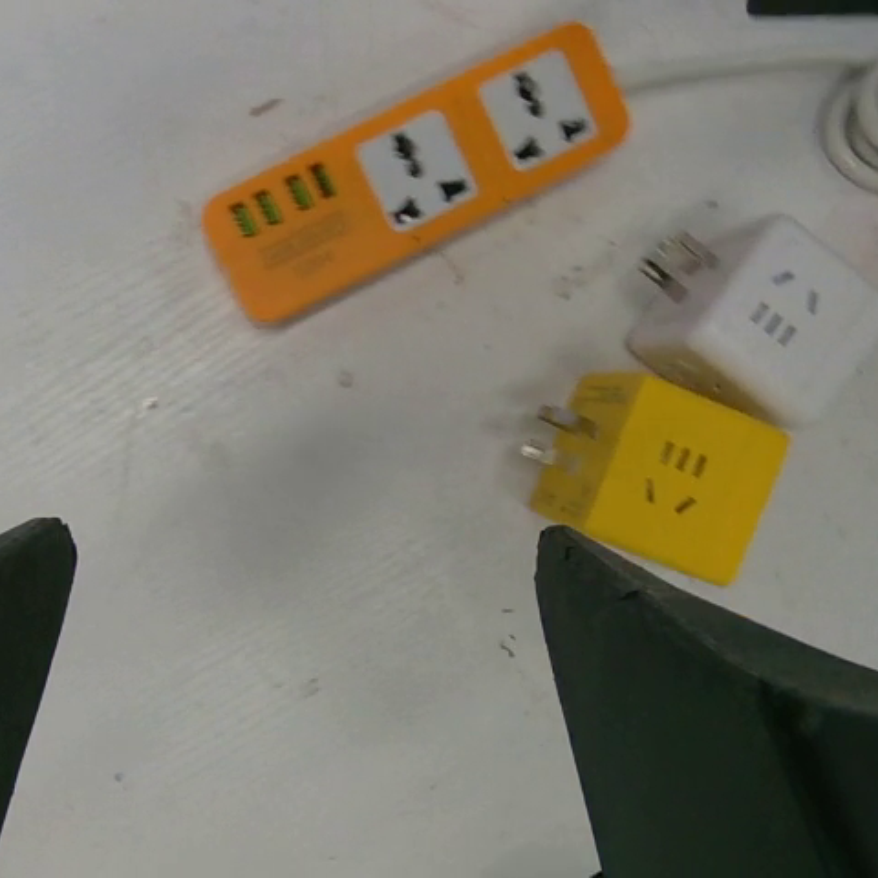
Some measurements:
[request] Does a band rising from the image's bottom edge touch the yellow plug adapter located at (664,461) before it touches the orange power strip?
[reply] yes
[request] To push the orange power strip toward the yellow plug adapter, which side of the orange power strip does my hand go on, left or right, from the camera's view?
[reply] left
[request] Would a block dropped immediately to the image-right of the orange power strip crowd the space between the orange power strip and the yellow plug adapter?
[reply] yes
[request] If you slide a card upward over the picture from the bottom, which of the orange power strip or the yellow plug adapter disappears later?
[reply] the orange power strip
